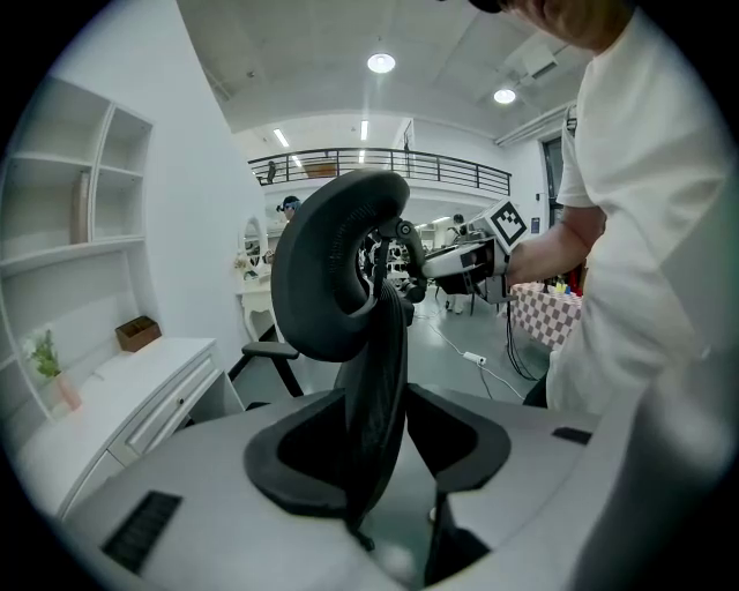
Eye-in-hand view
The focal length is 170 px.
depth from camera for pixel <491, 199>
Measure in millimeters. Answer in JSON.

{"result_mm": 4083}

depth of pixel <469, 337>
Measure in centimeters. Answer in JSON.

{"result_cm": 205}

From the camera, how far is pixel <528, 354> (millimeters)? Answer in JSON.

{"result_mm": 1523}

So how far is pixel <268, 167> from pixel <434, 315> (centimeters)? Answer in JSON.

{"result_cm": 600}

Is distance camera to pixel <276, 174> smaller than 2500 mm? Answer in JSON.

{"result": false}

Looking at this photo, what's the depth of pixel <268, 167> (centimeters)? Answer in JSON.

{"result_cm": 404}

